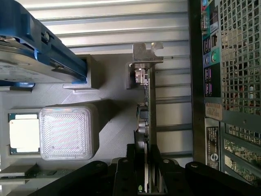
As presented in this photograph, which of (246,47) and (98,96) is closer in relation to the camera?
(246,47)

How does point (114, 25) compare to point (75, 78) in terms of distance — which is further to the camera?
point (114, 25)

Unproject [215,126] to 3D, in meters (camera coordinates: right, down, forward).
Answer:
(0.113, 0.035, 0.209)

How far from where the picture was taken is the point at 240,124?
0.145 m

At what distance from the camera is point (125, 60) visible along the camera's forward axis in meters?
0.223

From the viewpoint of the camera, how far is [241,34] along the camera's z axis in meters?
0.137

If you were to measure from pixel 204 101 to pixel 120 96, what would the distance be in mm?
112

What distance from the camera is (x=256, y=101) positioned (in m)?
0.125

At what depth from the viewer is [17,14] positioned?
70mm

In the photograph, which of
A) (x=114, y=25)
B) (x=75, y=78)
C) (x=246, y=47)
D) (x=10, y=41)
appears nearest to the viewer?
(x=10, y=41)

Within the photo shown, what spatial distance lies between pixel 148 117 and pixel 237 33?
0.358 ft

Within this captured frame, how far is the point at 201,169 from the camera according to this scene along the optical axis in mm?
95

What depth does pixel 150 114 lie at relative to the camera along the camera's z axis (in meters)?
0.140

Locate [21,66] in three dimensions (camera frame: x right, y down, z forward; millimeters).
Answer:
(-81, -25, 118)

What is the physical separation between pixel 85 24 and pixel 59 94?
4.12 inches

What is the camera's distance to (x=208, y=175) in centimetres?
8.9

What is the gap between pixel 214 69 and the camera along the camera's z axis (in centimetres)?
18.2

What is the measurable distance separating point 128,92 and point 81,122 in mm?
146

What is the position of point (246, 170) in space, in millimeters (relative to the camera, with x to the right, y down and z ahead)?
(153, 93, 208)

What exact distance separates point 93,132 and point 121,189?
1.20 inches

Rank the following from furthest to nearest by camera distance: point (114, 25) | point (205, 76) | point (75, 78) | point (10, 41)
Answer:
point (114, 25), point (205, 76), point (75, 78), point (10, 41)

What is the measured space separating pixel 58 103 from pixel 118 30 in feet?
0.438

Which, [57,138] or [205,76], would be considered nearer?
[57,138]
